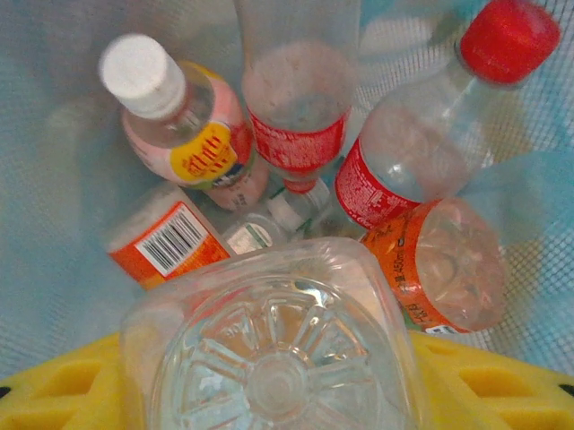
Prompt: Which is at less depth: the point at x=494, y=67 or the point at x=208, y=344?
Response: The point at x=208, y=344

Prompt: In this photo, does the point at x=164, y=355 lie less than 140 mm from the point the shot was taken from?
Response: Yep

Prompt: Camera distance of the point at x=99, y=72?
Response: Approx. 176 mm

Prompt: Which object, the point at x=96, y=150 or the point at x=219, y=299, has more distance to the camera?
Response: The point at x=96, y=150

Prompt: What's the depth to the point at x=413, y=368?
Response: Approx. 67 mm

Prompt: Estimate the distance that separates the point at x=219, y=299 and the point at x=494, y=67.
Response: Approx. 135 mm

